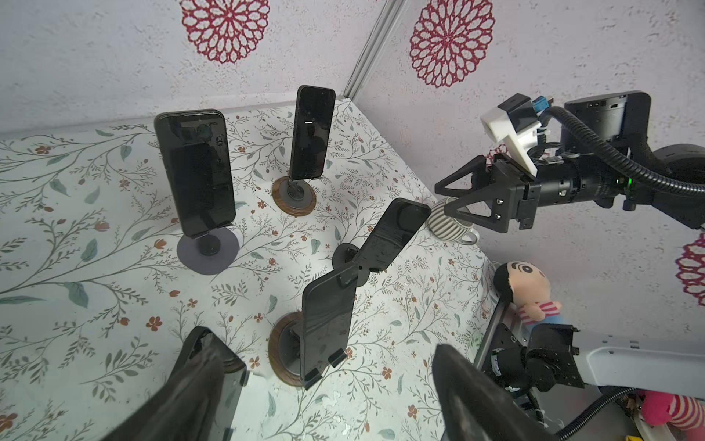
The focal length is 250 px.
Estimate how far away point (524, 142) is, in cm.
29.7
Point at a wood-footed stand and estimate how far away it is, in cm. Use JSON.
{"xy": [285, 355], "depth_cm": 34.9}
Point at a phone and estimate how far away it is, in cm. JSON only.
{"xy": [192, 136], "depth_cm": 28.4}
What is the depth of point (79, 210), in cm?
34.0
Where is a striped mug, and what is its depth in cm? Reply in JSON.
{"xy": [451, 230], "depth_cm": 60.3}
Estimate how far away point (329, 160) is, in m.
0.62
